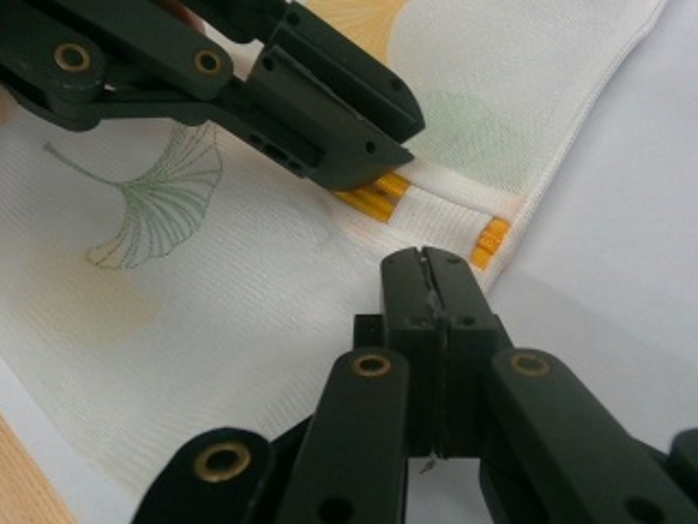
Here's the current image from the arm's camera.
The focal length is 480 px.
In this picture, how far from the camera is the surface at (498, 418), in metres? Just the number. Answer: 0.062
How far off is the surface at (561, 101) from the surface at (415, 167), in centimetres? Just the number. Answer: 4.2
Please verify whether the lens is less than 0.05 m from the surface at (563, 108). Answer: no
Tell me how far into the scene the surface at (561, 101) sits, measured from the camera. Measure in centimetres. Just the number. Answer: 11.9
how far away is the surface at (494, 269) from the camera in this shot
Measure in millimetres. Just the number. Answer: 106
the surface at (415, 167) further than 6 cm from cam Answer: yes
